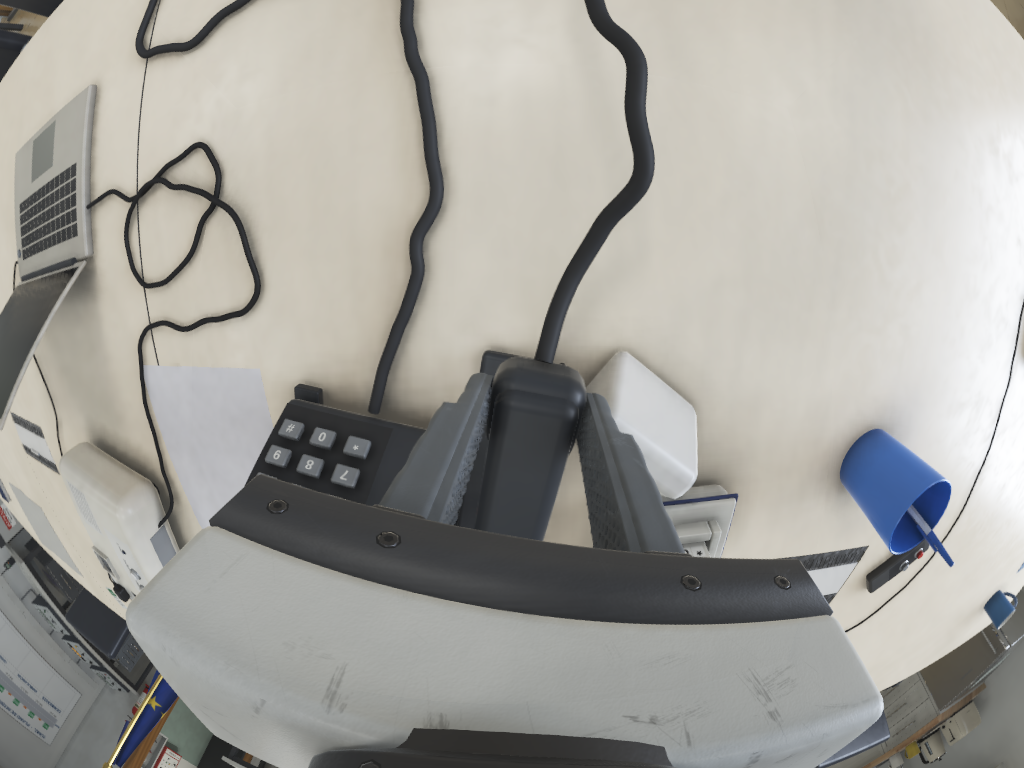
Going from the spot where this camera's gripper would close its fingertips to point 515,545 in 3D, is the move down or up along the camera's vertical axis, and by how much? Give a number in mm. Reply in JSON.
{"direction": "down", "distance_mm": 20}

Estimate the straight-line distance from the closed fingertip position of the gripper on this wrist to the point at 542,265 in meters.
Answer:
0.11

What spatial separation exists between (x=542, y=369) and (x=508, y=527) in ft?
0.28

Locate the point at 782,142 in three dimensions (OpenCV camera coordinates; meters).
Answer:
(0.193, -0.172, 0.210)

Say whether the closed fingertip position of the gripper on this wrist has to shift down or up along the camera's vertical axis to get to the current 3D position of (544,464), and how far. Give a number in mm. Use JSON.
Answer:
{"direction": "down", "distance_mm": 27}

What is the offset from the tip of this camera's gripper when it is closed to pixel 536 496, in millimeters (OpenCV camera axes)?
(0, 45, -11)

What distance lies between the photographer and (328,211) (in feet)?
0.85

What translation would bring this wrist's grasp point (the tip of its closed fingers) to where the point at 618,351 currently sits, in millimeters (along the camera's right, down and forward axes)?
(64, -34, 76)

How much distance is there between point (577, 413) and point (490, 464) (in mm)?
49

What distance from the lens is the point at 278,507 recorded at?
6.8 cm

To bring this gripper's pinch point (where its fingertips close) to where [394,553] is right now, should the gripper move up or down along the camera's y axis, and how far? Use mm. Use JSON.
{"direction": "down", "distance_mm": 19}

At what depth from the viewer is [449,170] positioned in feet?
0.80

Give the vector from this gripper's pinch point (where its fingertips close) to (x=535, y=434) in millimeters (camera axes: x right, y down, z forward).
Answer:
(-1, 12, -24)

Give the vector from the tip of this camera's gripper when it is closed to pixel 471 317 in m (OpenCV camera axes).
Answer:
(-0.040, -0.057, 0.075)

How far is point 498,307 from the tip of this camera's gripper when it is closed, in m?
0.10

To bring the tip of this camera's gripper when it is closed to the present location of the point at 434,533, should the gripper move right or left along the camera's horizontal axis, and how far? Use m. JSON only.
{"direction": "left", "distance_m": 0.027}

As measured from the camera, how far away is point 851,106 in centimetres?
18.5

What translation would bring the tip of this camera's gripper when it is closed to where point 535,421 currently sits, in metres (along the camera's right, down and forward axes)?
(-0.002, 0.006, -0.026)

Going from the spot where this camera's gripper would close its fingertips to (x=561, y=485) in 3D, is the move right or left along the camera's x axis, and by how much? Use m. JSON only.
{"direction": "right", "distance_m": 0.029}

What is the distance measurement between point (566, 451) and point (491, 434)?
0.04m
